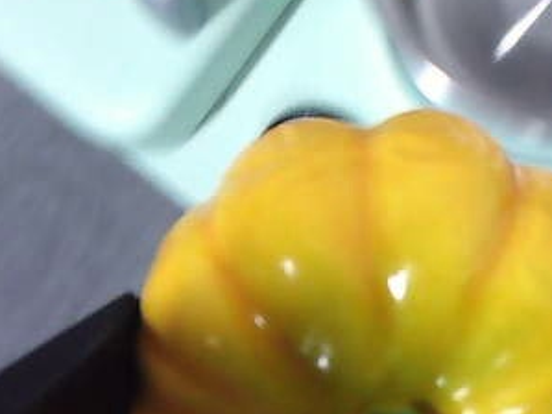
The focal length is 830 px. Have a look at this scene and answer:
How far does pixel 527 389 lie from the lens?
0.099 m

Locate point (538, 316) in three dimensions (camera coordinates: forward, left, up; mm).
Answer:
(98, -31, -13)

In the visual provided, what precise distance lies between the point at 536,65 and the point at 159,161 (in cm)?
16.6

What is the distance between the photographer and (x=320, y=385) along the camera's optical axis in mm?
101

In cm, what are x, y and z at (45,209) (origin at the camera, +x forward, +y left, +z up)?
(44.0, 11.4, 0.0)

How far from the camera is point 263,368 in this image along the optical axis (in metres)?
0.102

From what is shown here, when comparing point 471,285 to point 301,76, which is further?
point 301,76

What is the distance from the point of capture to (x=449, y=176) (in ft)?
0.342

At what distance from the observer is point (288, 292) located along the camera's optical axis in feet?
0.331

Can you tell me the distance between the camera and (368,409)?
10.1 centimetres

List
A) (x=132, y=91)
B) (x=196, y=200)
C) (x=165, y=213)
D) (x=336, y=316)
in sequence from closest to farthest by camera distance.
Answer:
(x=336, y=316), (x=132, y=91), (x=196, y=200), (x=165, y=213)

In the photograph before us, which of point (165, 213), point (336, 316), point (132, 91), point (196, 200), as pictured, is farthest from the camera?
point (165, 213)

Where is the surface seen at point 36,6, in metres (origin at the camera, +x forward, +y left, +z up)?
(0.353, 0.098, 0.083)

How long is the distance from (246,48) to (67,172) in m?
0.137

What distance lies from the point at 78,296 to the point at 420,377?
0.350m

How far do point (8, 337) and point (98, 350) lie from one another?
0.348 metres

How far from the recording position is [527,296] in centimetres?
9.9

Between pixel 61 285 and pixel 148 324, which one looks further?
pixel 61 285

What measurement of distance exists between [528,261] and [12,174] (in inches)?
15.07

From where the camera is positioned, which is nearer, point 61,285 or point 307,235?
point 307,235

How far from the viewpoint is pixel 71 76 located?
0.347 meters

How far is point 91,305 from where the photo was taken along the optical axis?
429 millimetres
